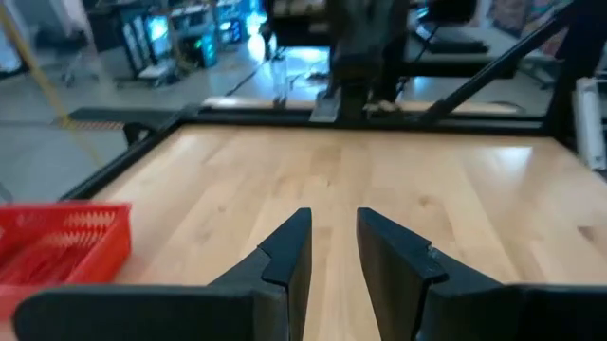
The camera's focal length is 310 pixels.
Measured from the fingertips in the gripper frame, the red basket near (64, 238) lies 28.2cm to the left, 12.9cm down and 19.7cm forward.
